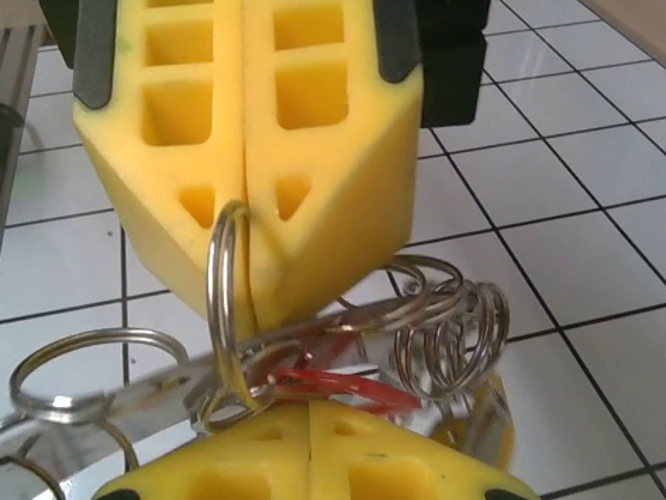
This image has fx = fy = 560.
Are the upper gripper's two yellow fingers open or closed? They're closed, pressed together with just a thin seam between them.
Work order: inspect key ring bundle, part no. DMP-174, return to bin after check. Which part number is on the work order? DMP-174
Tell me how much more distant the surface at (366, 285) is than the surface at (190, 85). The gap is 34.8 cm.
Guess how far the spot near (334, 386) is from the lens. Depth: 8.8 cm.
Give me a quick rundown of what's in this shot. Two yellow grippers, one above the other, are at a tangle of metal rings with some clear and red pieces, over a white tiled surface with dark lines.
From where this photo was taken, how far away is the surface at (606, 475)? Estimated at 33.8 cm.
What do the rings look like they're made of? They look like shiny, silver-coloured metal.
